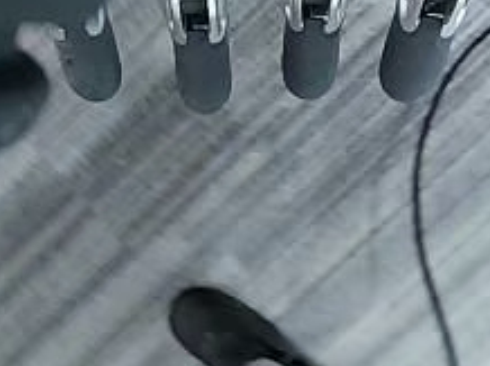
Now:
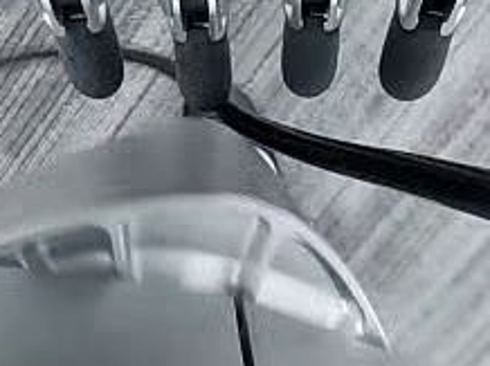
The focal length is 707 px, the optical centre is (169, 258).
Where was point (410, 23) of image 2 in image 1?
on the gripper
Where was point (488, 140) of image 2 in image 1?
out of view
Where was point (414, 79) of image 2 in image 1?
on the gripper
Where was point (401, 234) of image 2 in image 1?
out of view
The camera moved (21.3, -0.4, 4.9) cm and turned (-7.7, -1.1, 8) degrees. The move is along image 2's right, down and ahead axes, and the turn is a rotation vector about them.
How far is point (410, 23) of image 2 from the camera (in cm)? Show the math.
Match in image 1: it moves with the camera, so can't triangulate
Depth: about 16.5 cm
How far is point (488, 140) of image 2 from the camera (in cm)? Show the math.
Match in image 1: out of view, so can't triangulate
Depth: about 56.3 cm
